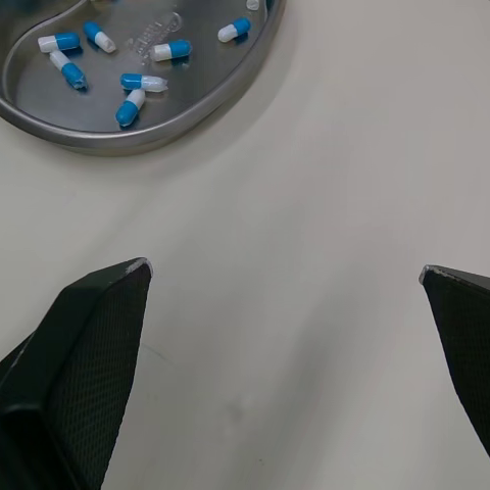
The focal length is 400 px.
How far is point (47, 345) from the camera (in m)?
0.061
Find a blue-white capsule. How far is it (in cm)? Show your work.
Position in the image: (241, 26)
Opposite edges: (218, 38), (249, 22)
Apparent span = √((249 - 218)² + (38 - 22)²) = 35 px
True span ≈ 1.9 cm
Depth = focal length · true span / apparent span = 400 · 1.9 / 35 = 21.7 cm
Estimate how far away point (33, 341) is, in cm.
6.1
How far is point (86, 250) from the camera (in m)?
0.172
